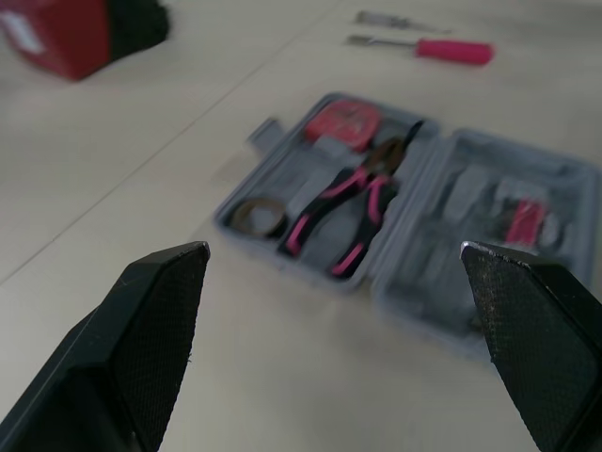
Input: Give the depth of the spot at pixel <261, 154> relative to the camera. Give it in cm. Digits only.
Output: 32.7
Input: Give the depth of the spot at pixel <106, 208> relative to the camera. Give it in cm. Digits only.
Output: 31.8
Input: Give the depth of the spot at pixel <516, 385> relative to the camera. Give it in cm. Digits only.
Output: 7.7
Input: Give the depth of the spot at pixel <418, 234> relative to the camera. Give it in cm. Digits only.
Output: 27.0
